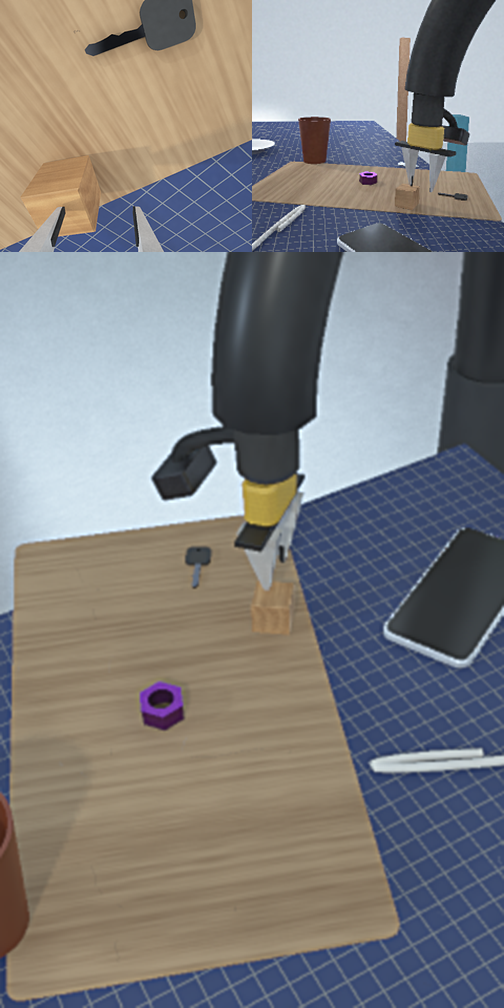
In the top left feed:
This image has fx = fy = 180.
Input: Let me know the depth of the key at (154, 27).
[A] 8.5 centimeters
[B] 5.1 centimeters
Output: [A] 8.5 centimeters
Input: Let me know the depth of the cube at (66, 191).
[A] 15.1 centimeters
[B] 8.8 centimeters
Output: [B] 8.8 centimeters
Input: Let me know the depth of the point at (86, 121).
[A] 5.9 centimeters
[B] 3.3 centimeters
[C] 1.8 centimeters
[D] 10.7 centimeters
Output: [D] 10.7 centimeters
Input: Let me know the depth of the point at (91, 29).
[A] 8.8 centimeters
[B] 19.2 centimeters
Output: [A] 8.8 centimeters
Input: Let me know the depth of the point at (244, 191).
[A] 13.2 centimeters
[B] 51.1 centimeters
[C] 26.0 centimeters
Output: [A] 13.2 centimeters
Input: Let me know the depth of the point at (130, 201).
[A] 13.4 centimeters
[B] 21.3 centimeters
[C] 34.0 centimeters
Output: [A] 13.4 centimeters
